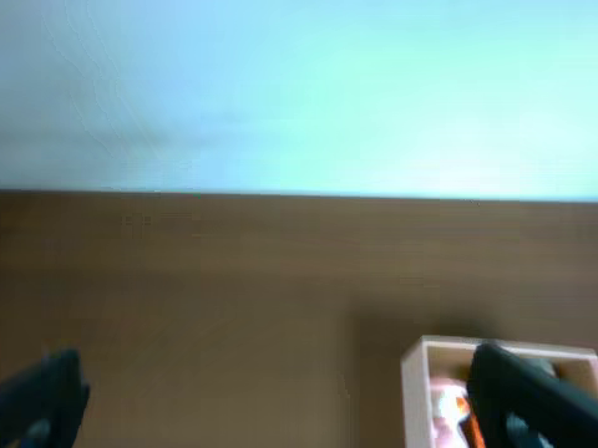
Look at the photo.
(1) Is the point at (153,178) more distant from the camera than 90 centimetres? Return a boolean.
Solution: false
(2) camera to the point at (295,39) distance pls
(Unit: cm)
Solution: 46.0 centimetres
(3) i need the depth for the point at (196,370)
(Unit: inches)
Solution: 21.0 inches
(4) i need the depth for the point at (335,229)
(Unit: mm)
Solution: 656 millimetres
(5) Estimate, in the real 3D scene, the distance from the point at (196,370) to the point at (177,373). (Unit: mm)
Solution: 25 millimetres
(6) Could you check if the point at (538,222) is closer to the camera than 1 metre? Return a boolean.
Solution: true
